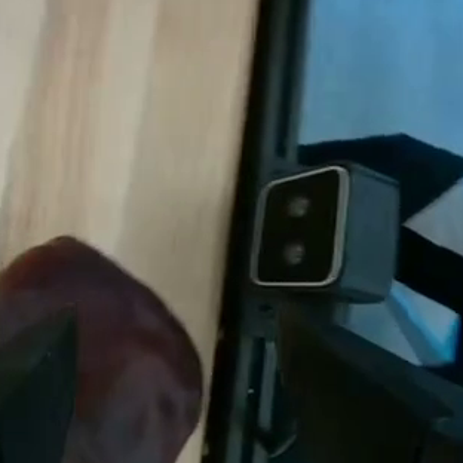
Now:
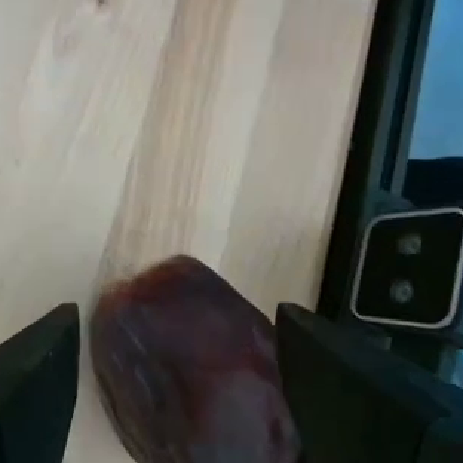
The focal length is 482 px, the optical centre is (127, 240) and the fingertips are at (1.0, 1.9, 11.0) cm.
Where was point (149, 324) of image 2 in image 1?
[28, 308]
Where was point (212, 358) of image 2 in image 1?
[99, 337]
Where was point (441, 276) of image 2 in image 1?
[325, 234]
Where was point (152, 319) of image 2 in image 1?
[32, 304]
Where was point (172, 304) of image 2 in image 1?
[54, 287]
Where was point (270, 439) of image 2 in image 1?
[161, 413]
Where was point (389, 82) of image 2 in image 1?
[275, 61]
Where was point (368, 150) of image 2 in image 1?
[261, 121]
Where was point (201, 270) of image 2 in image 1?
[82, 250]
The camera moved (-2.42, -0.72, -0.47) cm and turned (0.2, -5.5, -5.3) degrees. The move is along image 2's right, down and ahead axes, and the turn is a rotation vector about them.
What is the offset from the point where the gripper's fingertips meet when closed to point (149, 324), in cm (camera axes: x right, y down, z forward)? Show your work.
Same point in image 1: (28, 308)
Lens distortion: small
With the camera's turn undone = (28, 308) rotated by (-0.2, 5.5, 5.3) degrees = (70, 301)
Disparity in x = 70 − 149 = -79 px
Pixels from centre = 70 − 127 = -57 px
Depth = (focal length × move right − pixels from centre × move ahead) ÷ disparity = (482 × (-2.42) − (-57) × (-0.47)) ÷ (-79) = (-1166.44 − 26.79) ÷ (-79) = -1193.23 ÷ (-79) = 15.1 cm
Right of the camera = (x − centre x) × depth ÷ focal length = (149 − 127) × 15.1 ÷ 482 = 0.7 cm
Down from the camera = (y − centre y) × depth ÷ focal length = (324 − 240) × 15.1 ÷ 482 = 2.6 cm
From the fingertips = (right, down, depth) − fingertips = (0.7, 2.6, 15.1) − (1.0, 1.9, 11.0) = (-0.3, 0.7, 4.1) cm
Between the fingers? no
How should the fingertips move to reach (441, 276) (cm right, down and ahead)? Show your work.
Same point in image 1: (325, 234)
Lens distortion: small
With the camera's turn undone = (325, 234) rotated by (-0.2, 5.5, 5.3) degrees = (381, 257)
Disparity in x = 381 − 441 = -60 px
Pixels from centre = 381 − 127 = 254 px
Depth = (focal length × move right − pixels from centre × move ahead) ÷ disparity = (482 × (-2.42) − 254 × (-0.47)) ÷ (-60) = (-1166.44 − (-119.38)) ÷ (-60) = -1047.06 ÷ (-60) = 17.5 cm
Right of the camera = (x − centre x) × depth ÷ focal length = (441 − 127) × 17.5 ÷ 482 = 11.4 cm
Down from the camera = (y − centre y) × depth ÷ focal length = (276 − 240) × 17.5 ÷ 482 = 1.3 cm
From the fingertips = (right, down, depth) − fingertips = (11.4, 1.3, 17.5) − (1.0, 1.9, 11.0) = (10.4, -0.6, 6.5) cm
Between the fingers? no
